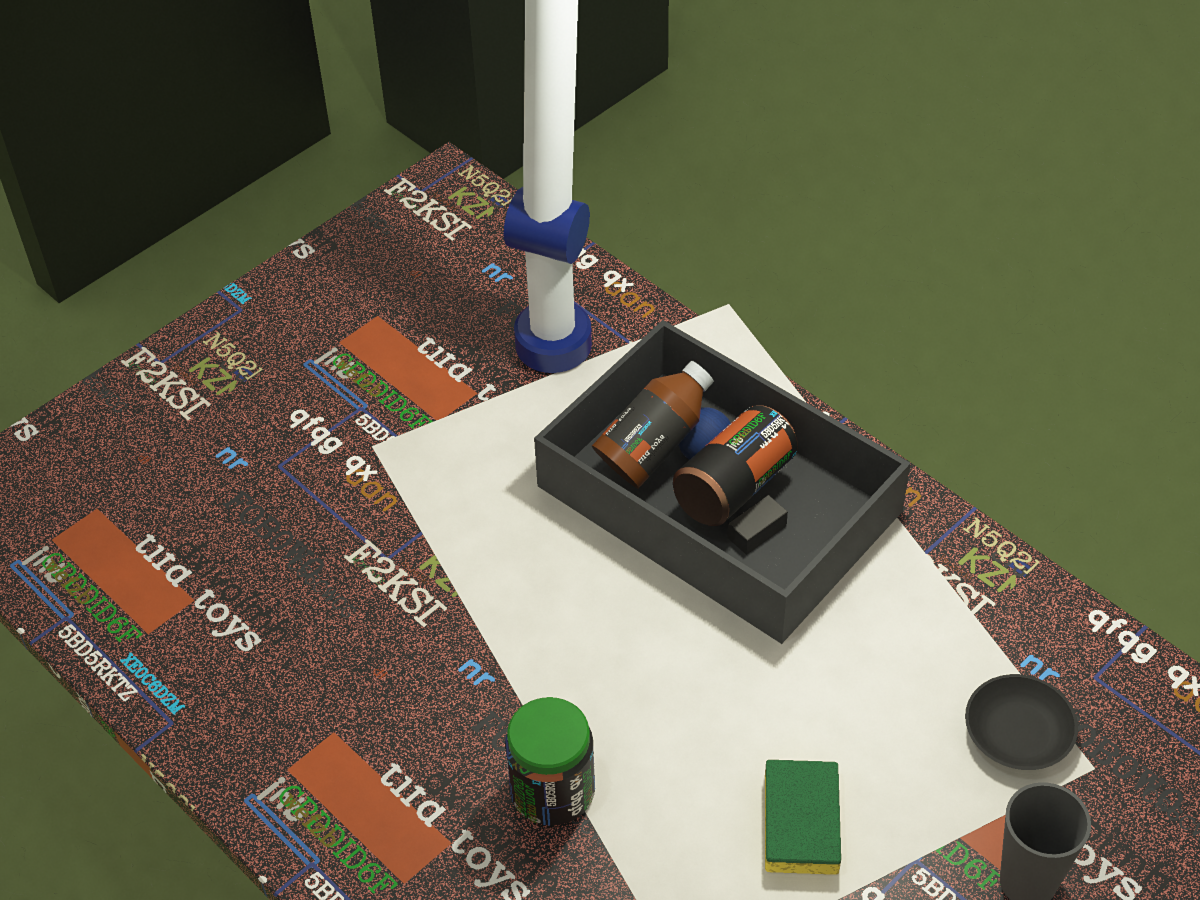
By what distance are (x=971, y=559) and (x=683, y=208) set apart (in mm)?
1622

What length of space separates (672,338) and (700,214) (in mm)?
1440

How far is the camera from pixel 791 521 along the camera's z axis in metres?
1.884

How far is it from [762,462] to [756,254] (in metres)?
1.505

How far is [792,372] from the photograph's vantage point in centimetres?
312.6

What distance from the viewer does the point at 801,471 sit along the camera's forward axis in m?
1.923

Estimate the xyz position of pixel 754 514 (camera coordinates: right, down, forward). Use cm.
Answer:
(14.9, 6.2, 186.0)

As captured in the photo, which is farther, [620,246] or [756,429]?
[620,246]

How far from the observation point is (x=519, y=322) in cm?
201.7

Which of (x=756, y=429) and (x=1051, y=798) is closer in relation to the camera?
(x=1051, y=798)

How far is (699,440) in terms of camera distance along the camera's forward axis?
1.891 m

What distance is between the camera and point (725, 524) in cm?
188.3

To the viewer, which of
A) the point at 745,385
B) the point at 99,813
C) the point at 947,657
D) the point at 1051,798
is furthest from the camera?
the point at 99,813

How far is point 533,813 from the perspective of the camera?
5.462 ft

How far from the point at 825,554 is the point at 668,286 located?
1534mm

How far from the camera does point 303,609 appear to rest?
1.833 metres

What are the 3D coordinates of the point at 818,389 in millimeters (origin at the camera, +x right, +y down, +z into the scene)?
(350, -97, 3102)
